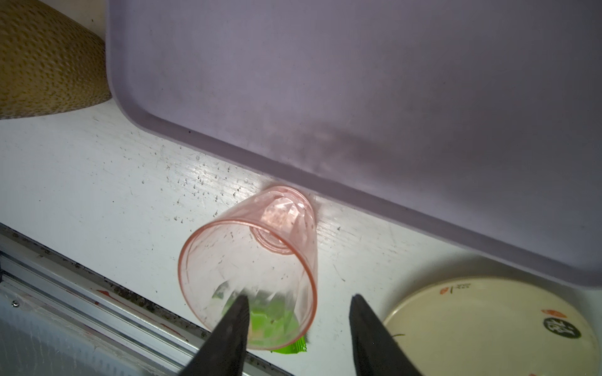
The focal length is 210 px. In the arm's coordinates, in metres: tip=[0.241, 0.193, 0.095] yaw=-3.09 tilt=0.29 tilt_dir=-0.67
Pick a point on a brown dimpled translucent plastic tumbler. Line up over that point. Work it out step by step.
Brown dimpled translucent plastic tumbler: pixel (266, 249)
Going straight down, the gripper lands at: (320, 221)
Gap right in the picture ≈ -0.047 m
Gap up in the picture ≈ -0.029 m
Picture right, in the arm's axes = (cos(yaw), sin(yaw)) = (cos(-3.09), sin(-3.09)) = (-0.999, -0.052)
Picture up, in the arm's axes = (-sin(yaw), cos(yaw)) = (0.052, -0.999)
Move = gap right * picture right + gap up * picture up = -0.047 * (-0.999, -0.052) + (-0.029) * (0.052, -0.999) = (0.045, 0.031) m
Goal = tip + move = (0.241, 0.193) + (0.045, 0.031) = (0.286, 0.224) m
Distance to move = sqrt(0.045^2 + 0.031^2) = 0.055 m
Lined up before moving (within 0.02 m)? 0.055 >= 0.02, so no
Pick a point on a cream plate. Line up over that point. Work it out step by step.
Cream plate: pixel (479, 326)
Going straight down, the gripper lands at: (320, 221)
Gap right in the picture ≈ 0.131 m
Gap up in the picture ≈ -0.076 m
Picture right, in the arm's axes = (cos(yaw), sin(yaw)) = (cos(-3.09), sin(-3.09)) = (-0.999, -0.052)
Picture up, in the arm's axes = (-sin(yaw), cos(yaw)) = (0.052, -0.999)
Move = gap right * picture right + gap up * picture up = 0.131 * (-0.999, -0.052) + (-0.076) * (0.052, -0.999) = (-0.135, 0.069) m
Goal = tip + move = (0.241, 0.193) + (-0.135, 0.069) = (0.106, 0.262) m
Distance to move = sqrt((-0.135)^2 + 0.069^2) = 0.152 m
Lined up before moving (within 0.02 m)? 0.152 >= 0.02, so no
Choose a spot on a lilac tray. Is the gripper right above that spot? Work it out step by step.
Lilac tray: pixel (425, 110)
Going straight down, the gripper lands at: (320, 221)
Gap right in the picture ≈ 0.065 m
Gap up in the picture ≈ 0.080 m
Picture right, in the arm's axes = (cos(yaw), sin(yaw)) = (cos(-3.09), sin(-3.09)) = (-0.999, -0.052)
Picture up, in the arm's axes = (-sin(yaw), cos(yaw)) = (0.052, -0.999)
Move = gap right * picture right + gap up * picture up = 0.065 * (-0.999, -0.052) + 0.080 * (0.052, -0.999) = (-0.061, -0.083) m
Goal = tip + move = (0.241, 0.193) + (-0.061, -0.083) = (0.180, 0.110) m
Distance to move = sqrt((-0.061)^2 + (-0.083)^2) = 0.103 m
Lined up (within 0.02 m)? 0.103 >= 0.02, so no
